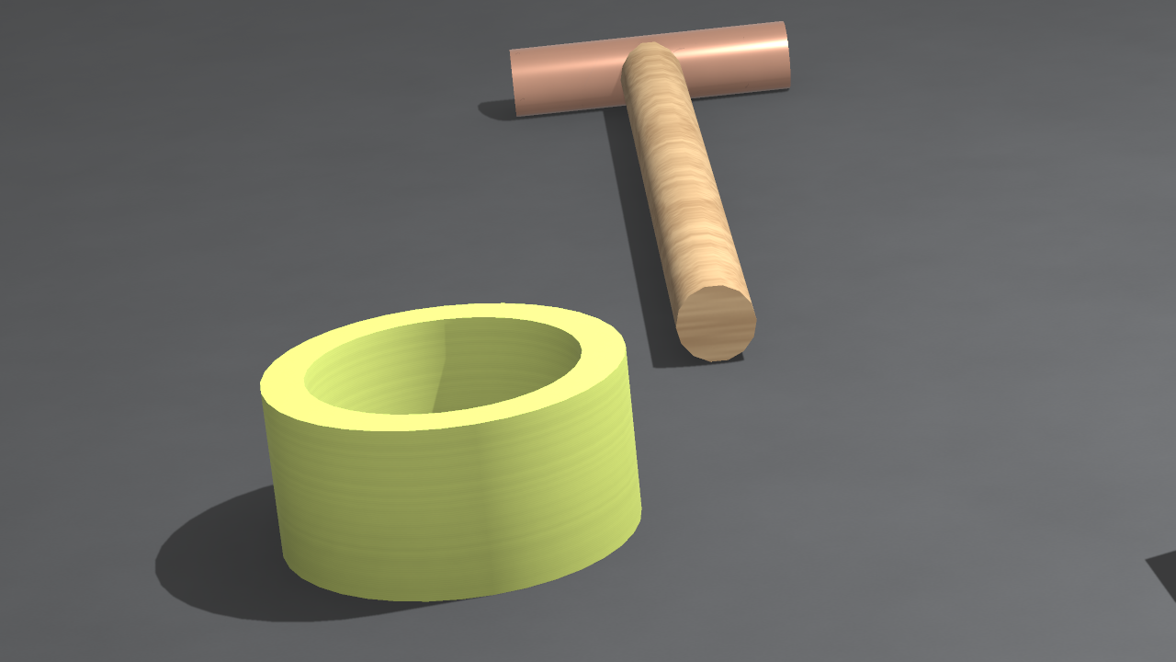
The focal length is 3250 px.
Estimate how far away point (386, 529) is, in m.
0.85
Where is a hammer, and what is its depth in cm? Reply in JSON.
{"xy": [671, 151], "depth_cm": 114.1}
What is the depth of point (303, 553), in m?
0.87
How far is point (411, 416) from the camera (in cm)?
84.7
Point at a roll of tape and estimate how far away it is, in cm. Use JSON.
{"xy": [452, 470], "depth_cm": 84.0}
